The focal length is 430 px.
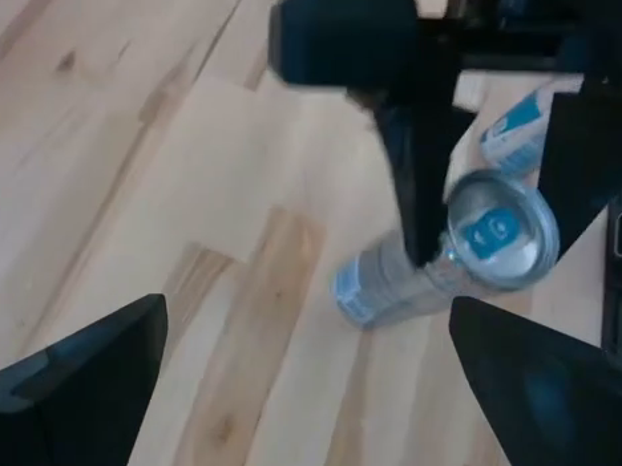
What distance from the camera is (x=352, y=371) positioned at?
28.3cm

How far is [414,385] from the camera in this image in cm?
29.3

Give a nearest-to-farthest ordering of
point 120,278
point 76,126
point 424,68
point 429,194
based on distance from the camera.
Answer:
point 424,68 → point 429,194 → point 120,278 → point 76,126

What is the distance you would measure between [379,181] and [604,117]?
0.563 ft

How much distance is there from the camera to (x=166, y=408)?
0.788 ft

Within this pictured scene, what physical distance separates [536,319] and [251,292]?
0.220 metres

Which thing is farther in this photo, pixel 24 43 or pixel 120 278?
pixel 24 43

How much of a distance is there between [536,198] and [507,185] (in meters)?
0.012

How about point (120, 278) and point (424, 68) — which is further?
point (120, 278)

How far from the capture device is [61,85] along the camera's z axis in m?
0.282

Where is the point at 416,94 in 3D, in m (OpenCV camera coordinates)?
(0.033, -0.044, 0.142)

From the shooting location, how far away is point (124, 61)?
0.993 feet

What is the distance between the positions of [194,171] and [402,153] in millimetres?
170

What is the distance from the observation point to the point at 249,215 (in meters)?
0.295

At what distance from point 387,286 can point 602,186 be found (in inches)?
3.87

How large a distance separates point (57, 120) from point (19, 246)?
0.090m

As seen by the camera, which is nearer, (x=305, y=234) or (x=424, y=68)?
(x=424, y=68)

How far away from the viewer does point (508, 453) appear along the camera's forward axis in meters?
0.089

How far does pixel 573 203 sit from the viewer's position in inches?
7.36

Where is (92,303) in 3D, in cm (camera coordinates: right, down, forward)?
(-13.1, 4.2, 24.5)

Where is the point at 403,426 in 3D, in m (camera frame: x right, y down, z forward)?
(0.059, 0.125, 0.281)

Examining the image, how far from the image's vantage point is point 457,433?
291mm

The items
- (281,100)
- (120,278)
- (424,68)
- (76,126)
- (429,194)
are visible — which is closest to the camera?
(424,68)
